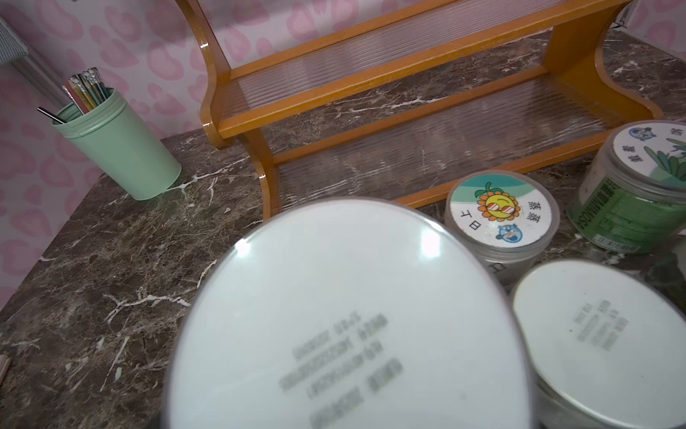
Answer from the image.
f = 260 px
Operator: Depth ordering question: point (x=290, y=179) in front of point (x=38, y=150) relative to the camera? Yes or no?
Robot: yes
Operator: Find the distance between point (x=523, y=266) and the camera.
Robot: 214 mm
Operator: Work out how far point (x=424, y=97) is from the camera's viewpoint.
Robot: 490 mm
